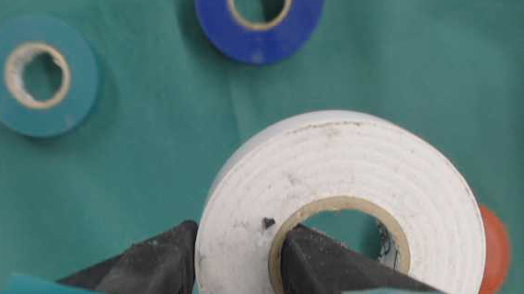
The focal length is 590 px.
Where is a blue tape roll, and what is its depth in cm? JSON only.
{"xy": [252, 44], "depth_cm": 34.7}
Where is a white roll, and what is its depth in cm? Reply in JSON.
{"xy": [334, 171], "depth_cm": 14.3}
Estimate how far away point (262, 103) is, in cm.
36.9
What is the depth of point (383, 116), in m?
0.371
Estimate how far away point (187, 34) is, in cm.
36.2
